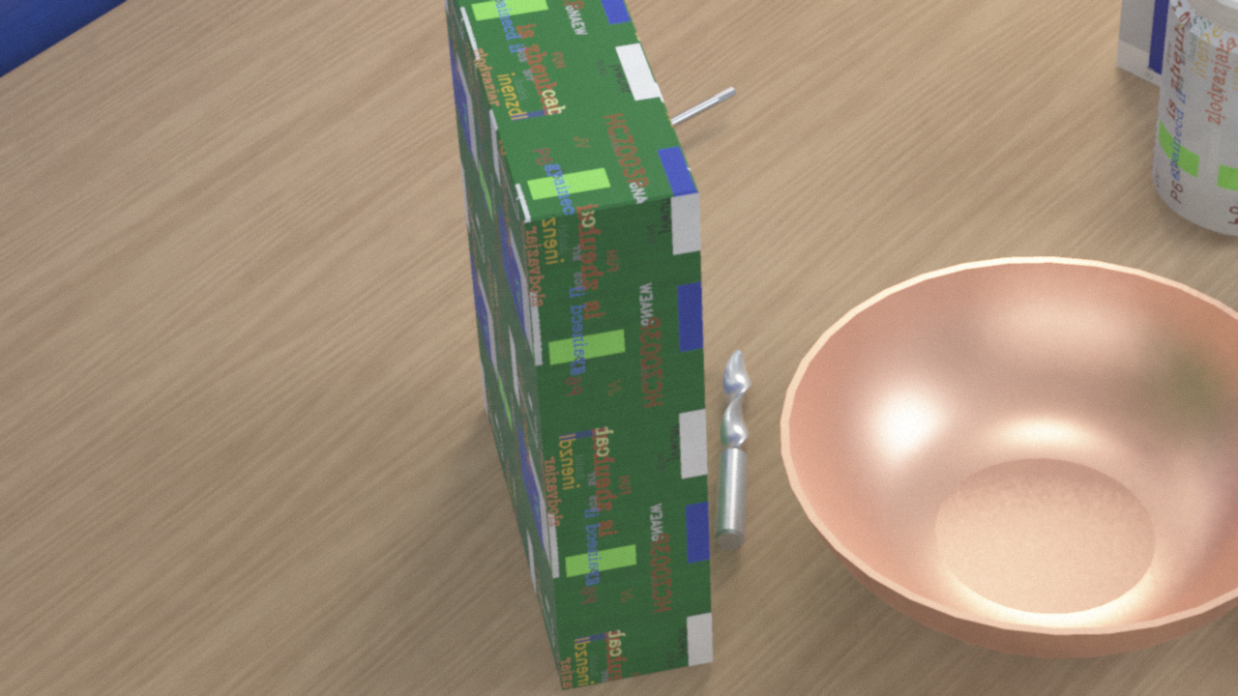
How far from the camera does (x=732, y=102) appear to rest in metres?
1.28

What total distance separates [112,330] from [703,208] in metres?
0.25

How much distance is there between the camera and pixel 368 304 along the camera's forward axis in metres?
1.19

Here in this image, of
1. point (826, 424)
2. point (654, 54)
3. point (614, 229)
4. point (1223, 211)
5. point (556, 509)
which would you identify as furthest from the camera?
point (654, 54)

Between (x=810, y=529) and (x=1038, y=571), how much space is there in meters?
0.09

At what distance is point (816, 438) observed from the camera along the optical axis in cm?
106.5

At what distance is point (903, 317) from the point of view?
1.10 meters

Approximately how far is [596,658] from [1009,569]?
15.8 cm

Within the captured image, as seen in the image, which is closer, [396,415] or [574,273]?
[574,273]

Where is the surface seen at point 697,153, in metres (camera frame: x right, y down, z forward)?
(0.034, -0.085, 1.254)

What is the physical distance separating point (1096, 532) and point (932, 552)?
0.202ft

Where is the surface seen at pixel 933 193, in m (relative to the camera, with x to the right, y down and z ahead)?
(0.134, -0.066, 1.227)

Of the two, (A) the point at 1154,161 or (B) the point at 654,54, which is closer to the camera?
(A) the point at 1154,161

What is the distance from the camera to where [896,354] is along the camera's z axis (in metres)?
1.10

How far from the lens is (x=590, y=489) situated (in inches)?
37.94

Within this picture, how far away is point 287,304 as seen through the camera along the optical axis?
46.88 inches

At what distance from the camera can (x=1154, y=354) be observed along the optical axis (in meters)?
1.10

